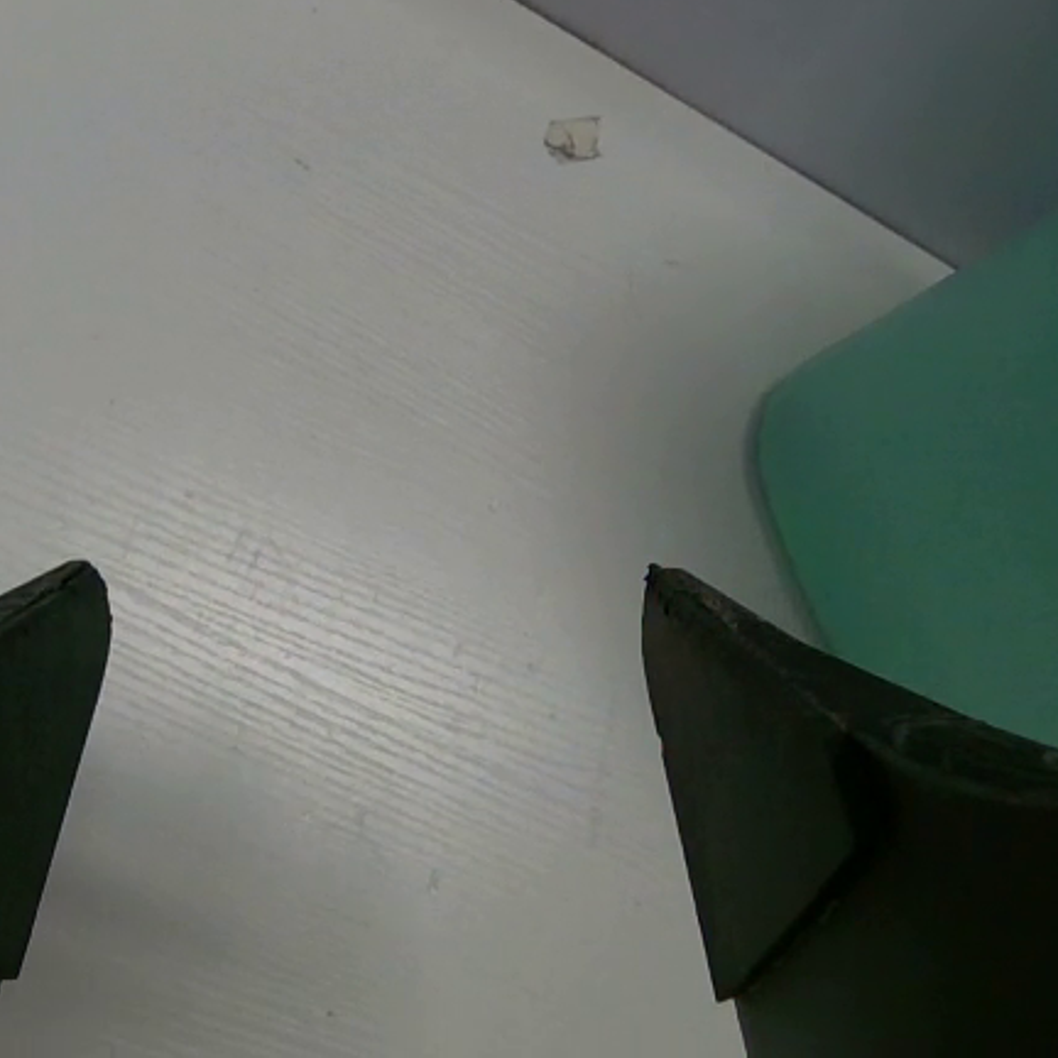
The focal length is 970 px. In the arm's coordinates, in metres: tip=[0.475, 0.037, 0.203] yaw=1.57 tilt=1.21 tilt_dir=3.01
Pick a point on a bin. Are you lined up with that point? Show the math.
Bin: at (1012, 520)
Going straight down, the gripper lands at: (209, 689)
Offset right in the image ~ 0.217 m
Offset up in the image ~ 0.046 m
Image right, in the arm's axes = (cos(yaw), sin(yaw)) = (cos(1.57), sin(1.57)) = (0.001, 1.000)
Image up, in the arm's axes = (-sin(yaw), cos(yaw)) = (-1.000, 0.001)
Move = offset right * image right + offset up * image up = 0.217 * (0.001, 1.000) + 0.046 * (-1.000, 0.001) = (-0.046, 0.217) m
Goal = tip + move = (0.475, 0.037) + (-0.046, 0.217) = (0.429, 0.254) m
Length of the move = sqrt((-0.046)**2 + 0.217**2) = 0.222 m
Lined up (within 0.02 m)? 0.222 >= 0.02, so no
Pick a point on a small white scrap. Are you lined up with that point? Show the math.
Small white scrap: at (571, 135)
Going straight down, the gripper lands at: (209, 689)
Offset right in the image ~ 0.137 m
Offset up in the image ~ 0.238 m
Image right, in the arm's axes = (cos(yaw), sin(yaw)) = (cos(1.57), sin(1.57)) = (0.001, 1.000)
Image up, in the arm's axes = (-sin(yaw), cos(yaw)) = (-1.000, 0.001)
Move = offset right * image right + offset up * image up = 0.137 * (0.001, 1.000) + 0.238 * (-1.000, 0.001) = (-0.238, 0.137) m
Goal = tip + move = (0.475, 0.037) + (-0.238, 0.137) = (0.237, 0.174) m
Length of the move = sqrt((-0.238)**2 + 0.137**2) = 0.275 m
Lined up (within 0.02 m)? 0.275 >= 0.02, so no
